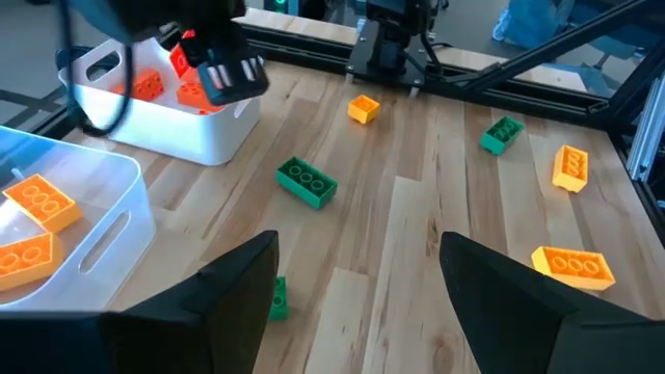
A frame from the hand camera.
- depth to the red-orange block near [190, 92]: 449 millimetres
- the green block near [310, 185] measured length: 69 millimetres
- required jaw opening for the green block near [310, 185]: 37 millimetres
- distance from camera to the green block near [310, 185]: 370 millimetres
